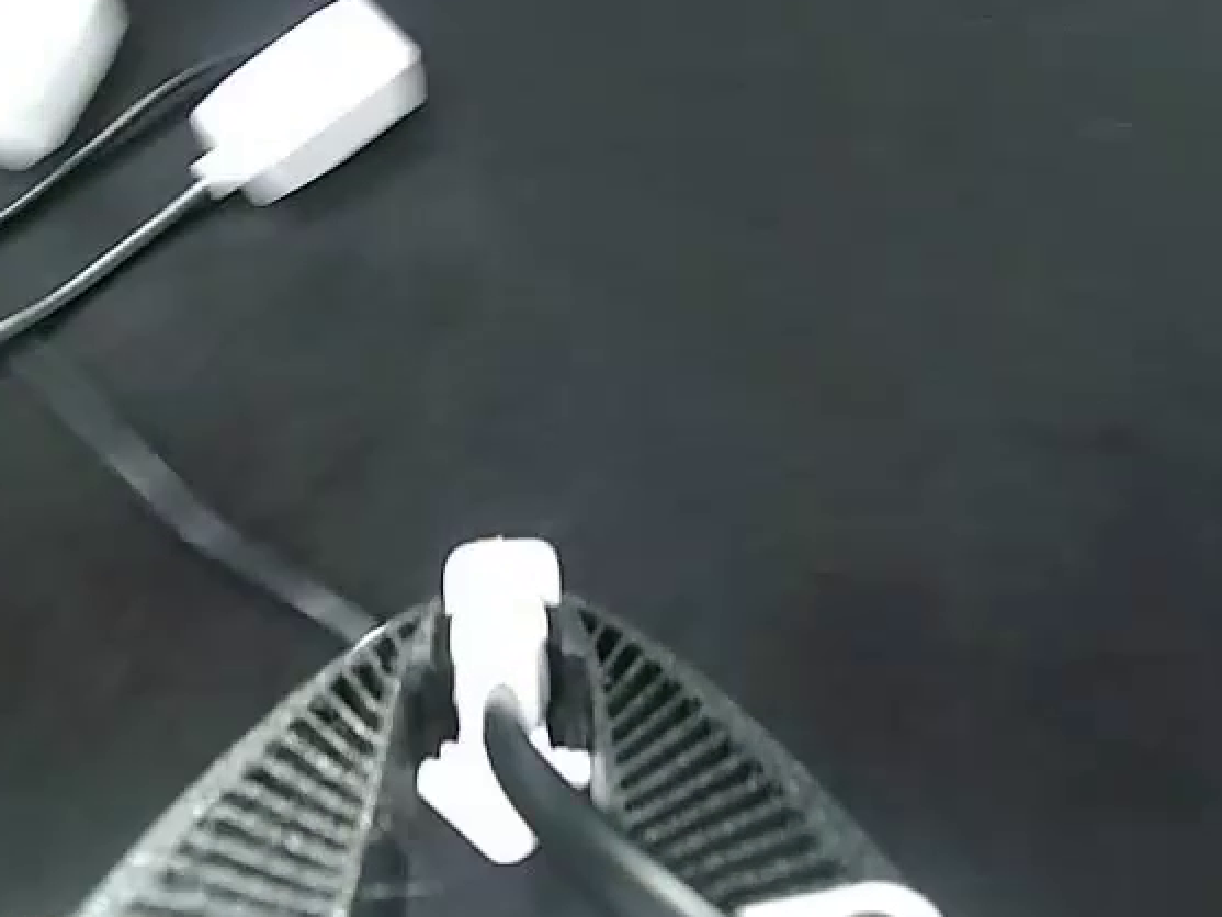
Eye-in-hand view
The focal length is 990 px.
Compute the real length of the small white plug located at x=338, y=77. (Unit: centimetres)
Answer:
My estimate is 6.7 centimetres.
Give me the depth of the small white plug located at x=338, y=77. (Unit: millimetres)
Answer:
Approximately 263 millimetres.
